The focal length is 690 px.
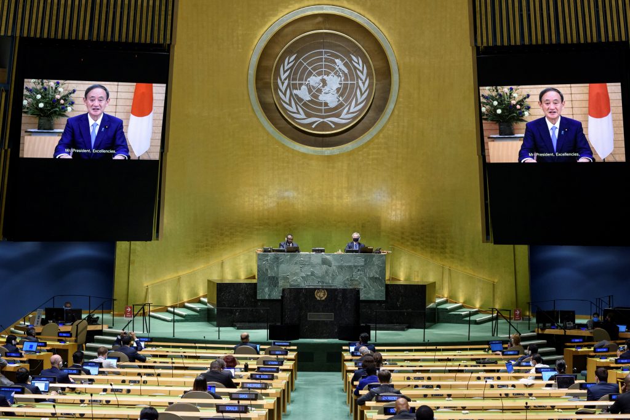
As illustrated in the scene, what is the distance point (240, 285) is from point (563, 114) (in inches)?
311

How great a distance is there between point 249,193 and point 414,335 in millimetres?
5906

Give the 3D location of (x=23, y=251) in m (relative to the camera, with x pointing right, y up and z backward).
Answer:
(-7.17, -1.01, -17.06)

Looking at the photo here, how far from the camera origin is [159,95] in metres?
15.7

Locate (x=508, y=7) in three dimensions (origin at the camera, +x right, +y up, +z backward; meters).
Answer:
(4.48, 4.69, -16.09)

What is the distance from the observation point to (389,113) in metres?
17.5

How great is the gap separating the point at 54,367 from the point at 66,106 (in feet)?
28.8

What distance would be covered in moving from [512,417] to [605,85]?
11166 millimetres

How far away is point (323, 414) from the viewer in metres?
8.99

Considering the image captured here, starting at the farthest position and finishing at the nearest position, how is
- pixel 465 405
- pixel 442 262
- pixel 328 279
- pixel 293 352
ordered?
pixel 442 262, pixel 328 279, pixel 293 352, pixel 465 405

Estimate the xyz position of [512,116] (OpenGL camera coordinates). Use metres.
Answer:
(4.29, 2.04, -15.12)

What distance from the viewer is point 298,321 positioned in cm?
1323

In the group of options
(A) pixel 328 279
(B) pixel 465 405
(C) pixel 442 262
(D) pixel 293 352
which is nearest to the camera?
(B) pixel 465 405

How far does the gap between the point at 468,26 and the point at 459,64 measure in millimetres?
950

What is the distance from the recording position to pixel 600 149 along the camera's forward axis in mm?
14914

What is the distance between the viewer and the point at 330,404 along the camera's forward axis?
9602mm

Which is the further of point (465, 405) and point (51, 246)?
point (51, 246)

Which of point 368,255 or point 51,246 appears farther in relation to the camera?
point 51,246

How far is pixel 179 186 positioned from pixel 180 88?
2.40 meters

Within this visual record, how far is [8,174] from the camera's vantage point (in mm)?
15258

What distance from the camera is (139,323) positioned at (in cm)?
1520

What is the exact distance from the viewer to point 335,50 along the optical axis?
691 inches

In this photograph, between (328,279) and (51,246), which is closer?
(328,279)
